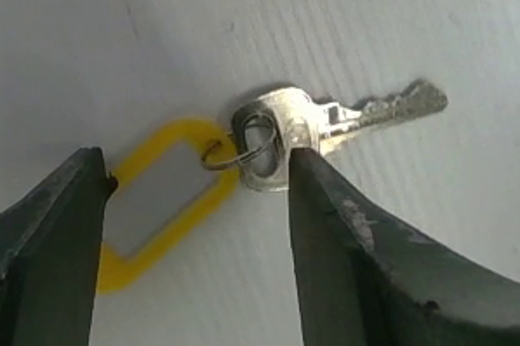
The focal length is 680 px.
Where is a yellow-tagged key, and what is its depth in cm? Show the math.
Position in the image: (164, 178)
Edges: (120, 165), (184, 236)
Size in the image = √((184 - 120)² + (236 - 165)²) = 96 px
True size ≈ 2.3 cm
Distance from the camera = focal length · true size / size in the image = 680 · 2.3 / 96 = 16.3 cm
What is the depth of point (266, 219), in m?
0.161
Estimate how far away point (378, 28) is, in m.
0.156
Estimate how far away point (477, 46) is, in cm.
16.1
